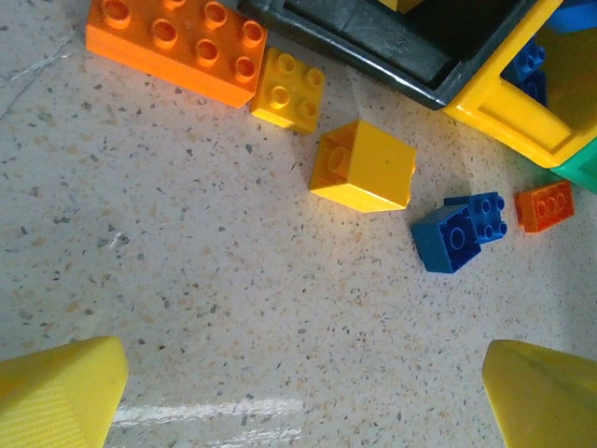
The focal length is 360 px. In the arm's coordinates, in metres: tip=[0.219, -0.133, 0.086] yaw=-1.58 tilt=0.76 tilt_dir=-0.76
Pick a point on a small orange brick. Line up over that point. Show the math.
Small orange brick: at (546, 206)
Going straight down, the gripper lands at: (208, 311)
Offset right in the picture ≈ 0.264 m
Offset up in the picture ≈ 0.059 m
Picture right, in the arm's axes = (cos(yaw), sin(yaw)) = (cos(-1.58), sin(-1.58)) = (-0.009, -1.000)
Picture up, in the arm's axes = (-sin(yaw), cos(yaw)) = (1.000, -0.009)
Move = offset right * picture right + offset up * picture up = 0.264 * (-0.009, -1.000) + 0.059 * (1.000, -0.009) = (0.057, -0.265) m
Target = tip + move = (0.219, -0.133) + (0.057, -0.265) = (0.276, -0.398) m
Length of the move = sqrt(0.057^2 + (-0.265)^2) = 0.271 m
Lined up before moving (within 0.02 m)? 0.271 >= 0.02, so no
